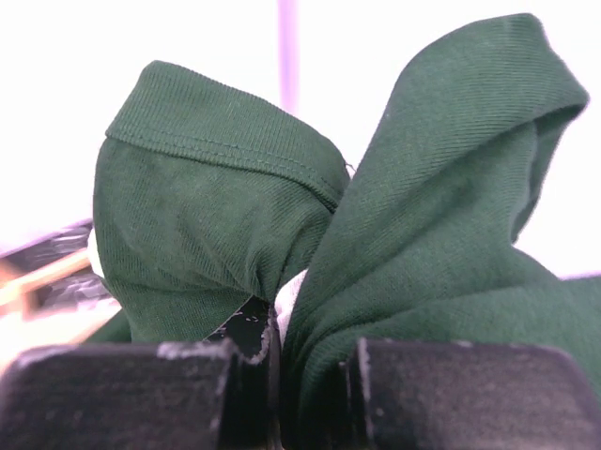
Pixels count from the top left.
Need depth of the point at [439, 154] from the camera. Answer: Around 9.4 cm
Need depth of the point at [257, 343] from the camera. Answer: Around 7.7 cm
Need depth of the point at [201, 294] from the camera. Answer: Around 13.1 cm
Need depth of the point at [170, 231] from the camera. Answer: Around 11.9 cm
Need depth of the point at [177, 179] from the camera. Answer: Around 11.3 cm
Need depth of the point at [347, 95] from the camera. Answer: Around 57.5 cm
